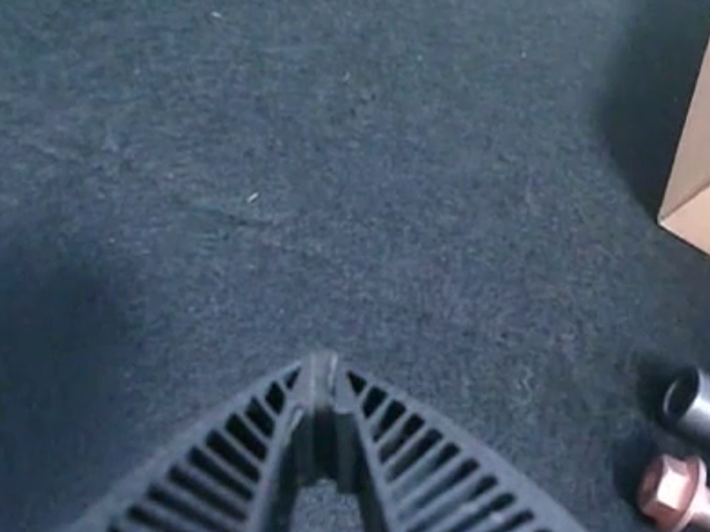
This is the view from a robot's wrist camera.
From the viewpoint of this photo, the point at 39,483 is 6.4 inches away.
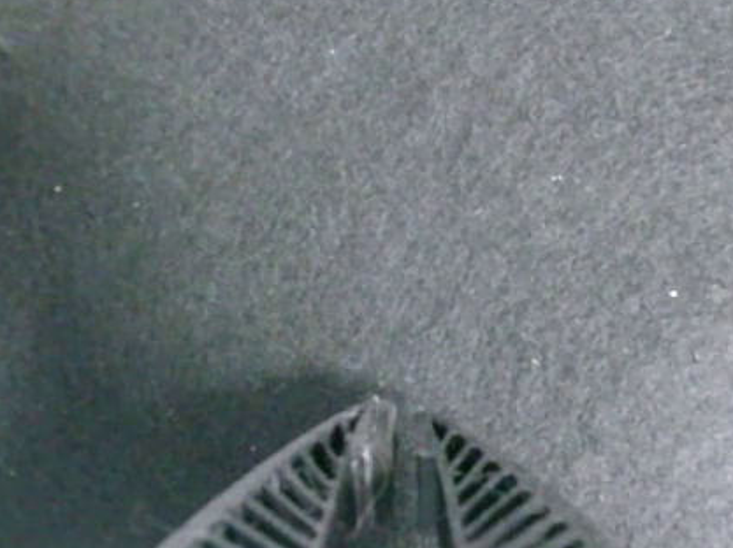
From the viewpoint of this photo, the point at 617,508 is 5.3 inches away.
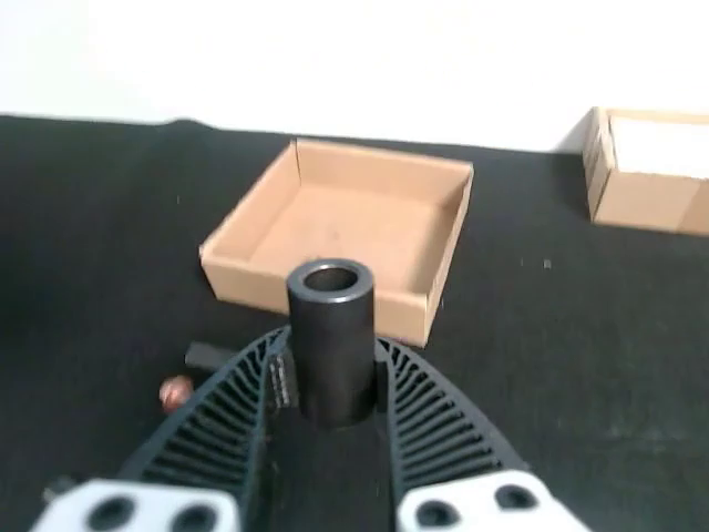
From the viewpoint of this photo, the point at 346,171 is 17.1 inches away.
